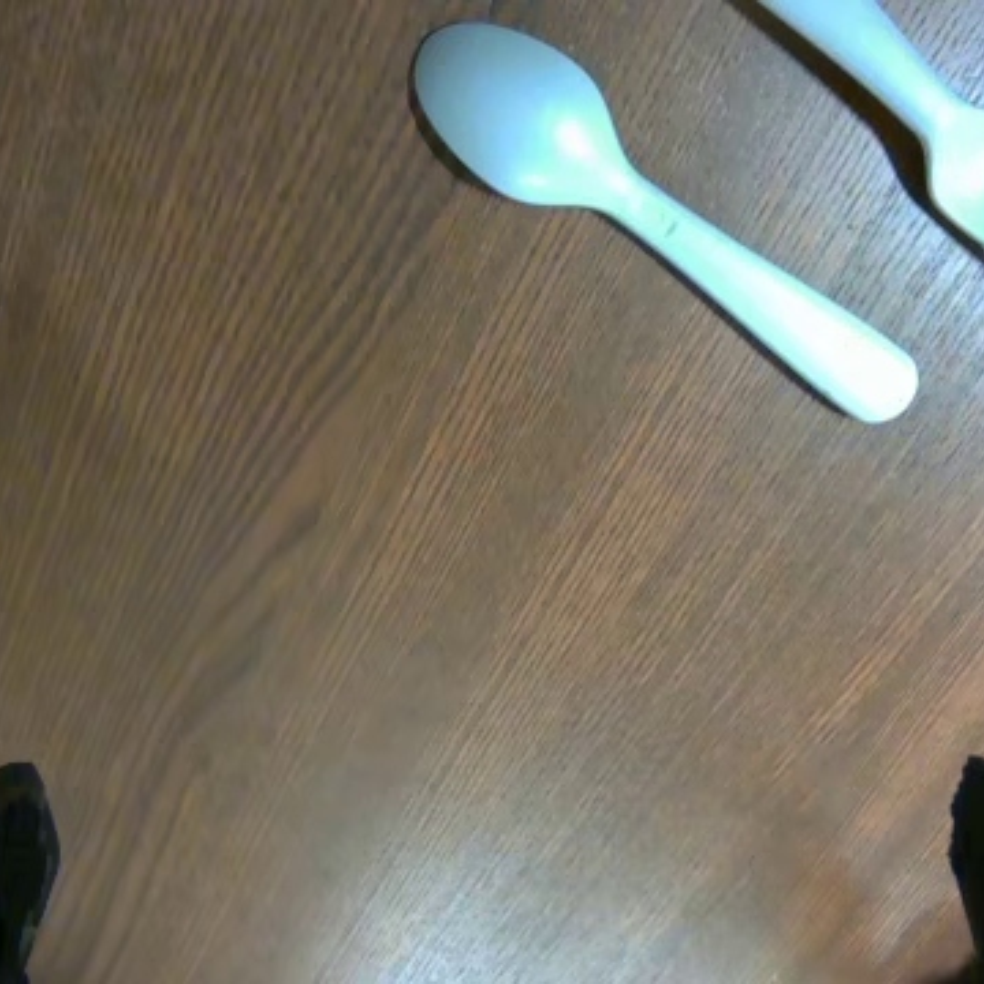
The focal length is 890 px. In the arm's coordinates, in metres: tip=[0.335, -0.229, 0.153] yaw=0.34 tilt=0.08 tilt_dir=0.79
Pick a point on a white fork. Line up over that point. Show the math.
White fork: at (952, 138)
Spot straight below the gripper: (440, 390)
Gap right in the picture: about 0.127 m
Gap up in the picture: about 0.066 m
Picture right, in the arm's axes = (cos(yaw), sin(yaw)) = (cos(0.34), sin(0.34)) = (0.943, 0.333)
Picture up, in the arm's axes = (-sin(yaw), cos(yaw)) = (-0.333, 0.943)
Move = gap right * picture right + gap up * picture up = 0.127 * (0.943, 0.333) + 0.066 * (-0.333, 0.943) = (0.098, 0.105) m
Goal = tip + move = (0.335, -0.229) + (0.098, 0.105) = (0.433, -0.124) m
Distance to move = sqrt(0.098^2 + 0.105^2) = 0.144 m
Lined up already (within 0.02 m)? 0.144 >= 0.02, so no
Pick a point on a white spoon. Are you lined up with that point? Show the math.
White spoon: at (668, 203)
Spot straight below the gripper: (440, 390)
Gap right in the picture: about 0.058 m
Gap up in the picture: about 0.050 m
Picture right, in the arm's axes = (cos(yaw), sin(yaw)) = (cos(0.34), sin(0.34)) = (0.943, 0.333)
Picture up, in the arm's axes = (-sin(yaw), cos(yaw)) = (-0.333, 0.943)
Move = gap right * picture right + gap up * picture up = 0.058 * (0.943, 0.333) + 0.050 * (-0.333, 0.943) = (0.038, 0.066) m
Goal = tip + move = (0.335, -0.229) + (0.038, 0.066) = (0.373, -0.163) m
Distance to move = sqrt(0.038^2 + 0.066^2) = 0.076 m
Lined up (within 0.02 m)? 0.076 >= 0.02, so no
